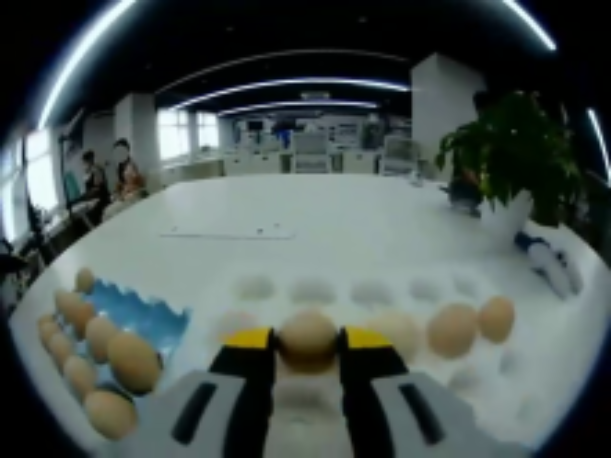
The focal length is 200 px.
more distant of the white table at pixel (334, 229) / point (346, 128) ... point (346, 128)
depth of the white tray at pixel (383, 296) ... 0.2 metres
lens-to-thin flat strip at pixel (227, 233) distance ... 0.3 metres
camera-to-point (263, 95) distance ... 5.1 metres
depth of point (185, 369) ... 0.1 metres
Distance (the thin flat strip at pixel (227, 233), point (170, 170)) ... 3.1 metres
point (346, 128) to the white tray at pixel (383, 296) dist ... 6.6 metres
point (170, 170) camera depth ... 2.5 metres
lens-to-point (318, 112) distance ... 5.5 metres
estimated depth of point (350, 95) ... 5.0 metres
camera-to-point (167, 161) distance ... 4.1 metres
